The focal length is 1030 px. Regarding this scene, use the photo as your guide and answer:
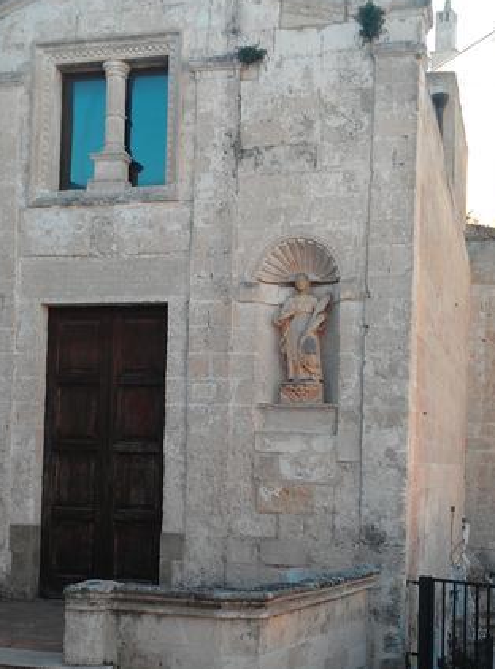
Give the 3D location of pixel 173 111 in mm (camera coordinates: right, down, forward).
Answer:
(-688, -2057, 9727)

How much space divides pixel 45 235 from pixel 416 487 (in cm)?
421

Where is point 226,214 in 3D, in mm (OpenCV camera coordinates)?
(-197, -1079, 9459)

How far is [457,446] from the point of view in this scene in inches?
552

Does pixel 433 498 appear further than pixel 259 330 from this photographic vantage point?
Yes

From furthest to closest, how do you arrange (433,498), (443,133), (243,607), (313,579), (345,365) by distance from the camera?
(443,133)
(433,498)
(345,365)
(313,579)
(243,607)

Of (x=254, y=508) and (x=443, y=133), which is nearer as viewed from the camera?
(x=254, y=508)

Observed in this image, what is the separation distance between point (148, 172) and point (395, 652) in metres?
4.99

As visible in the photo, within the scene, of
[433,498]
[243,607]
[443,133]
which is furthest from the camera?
[443,133]

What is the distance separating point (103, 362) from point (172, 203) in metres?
1.63

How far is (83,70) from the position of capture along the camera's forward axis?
10312mm

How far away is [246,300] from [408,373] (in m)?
1.59

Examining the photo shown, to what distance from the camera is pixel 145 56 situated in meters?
9.95

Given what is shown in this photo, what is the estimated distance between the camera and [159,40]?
32.4 feet

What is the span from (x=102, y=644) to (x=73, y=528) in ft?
10.0

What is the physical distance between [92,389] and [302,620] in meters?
3.58

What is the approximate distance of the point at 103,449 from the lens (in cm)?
971

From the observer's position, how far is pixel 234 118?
377 inches

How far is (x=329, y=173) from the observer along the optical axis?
9.31 meters

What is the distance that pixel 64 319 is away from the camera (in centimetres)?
999

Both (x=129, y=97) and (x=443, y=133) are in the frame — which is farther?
(x=443, y=133)

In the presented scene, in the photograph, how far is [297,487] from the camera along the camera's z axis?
8.96 m

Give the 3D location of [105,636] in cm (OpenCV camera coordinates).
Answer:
(-94, 201, 671)
